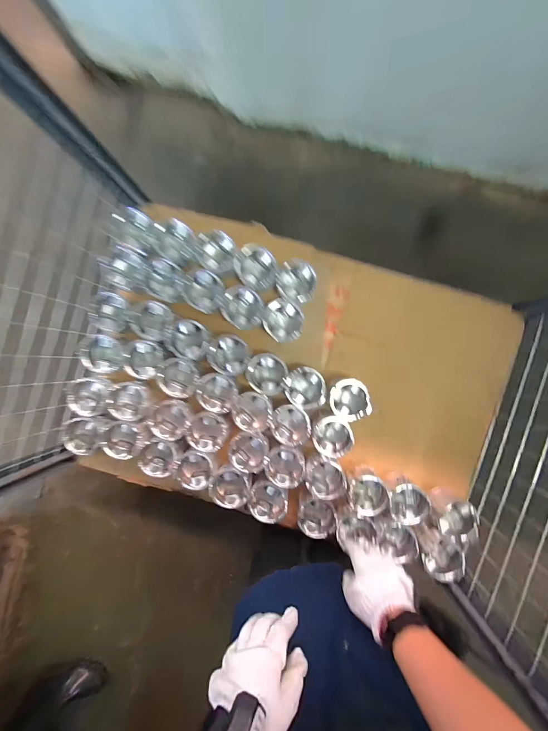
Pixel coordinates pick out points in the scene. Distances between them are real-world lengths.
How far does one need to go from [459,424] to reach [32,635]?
147.2 centimetres

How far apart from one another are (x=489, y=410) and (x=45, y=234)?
104.4 cm

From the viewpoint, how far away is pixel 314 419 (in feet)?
2.545

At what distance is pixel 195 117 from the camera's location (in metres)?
1.016

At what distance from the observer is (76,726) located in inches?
40.29

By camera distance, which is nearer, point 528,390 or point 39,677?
point 528,390

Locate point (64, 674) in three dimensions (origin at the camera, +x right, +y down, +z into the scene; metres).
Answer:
(-0.685, 1.009, 1.022)

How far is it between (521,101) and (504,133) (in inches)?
3.02

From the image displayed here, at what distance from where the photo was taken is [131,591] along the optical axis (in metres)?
1.112

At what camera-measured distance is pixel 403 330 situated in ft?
2.758

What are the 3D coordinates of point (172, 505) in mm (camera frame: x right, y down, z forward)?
(-400, 552, 1231)

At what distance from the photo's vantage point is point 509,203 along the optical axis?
956 millimetres

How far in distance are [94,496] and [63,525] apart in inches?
4.50

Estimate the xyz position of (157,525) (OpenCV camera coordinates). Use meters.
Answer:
(-0.441, 0.606, 1.189)

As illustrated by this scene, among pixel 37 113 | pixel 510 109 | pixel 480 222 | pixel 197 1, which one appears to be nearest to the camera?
pixel 37 113

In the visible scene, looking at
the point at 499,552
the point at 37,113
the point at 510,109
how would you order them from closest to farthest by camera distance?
the point at 37,113, the point at 499,552, the point at 510,109

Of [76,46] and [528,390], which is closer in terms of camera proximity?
[528,390]

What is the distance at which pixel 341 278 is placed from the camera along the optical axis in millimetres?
782

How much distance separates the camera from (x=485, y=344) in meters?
0.796

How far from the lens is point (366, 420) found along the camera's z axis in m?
0.839

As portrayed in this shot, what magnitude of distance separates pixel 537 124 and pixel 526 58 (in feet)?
0.561

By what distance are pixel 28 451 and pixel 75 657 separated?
89.8 centimetres

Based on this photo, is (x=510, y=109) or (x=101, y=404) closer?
(x=101, y=404)
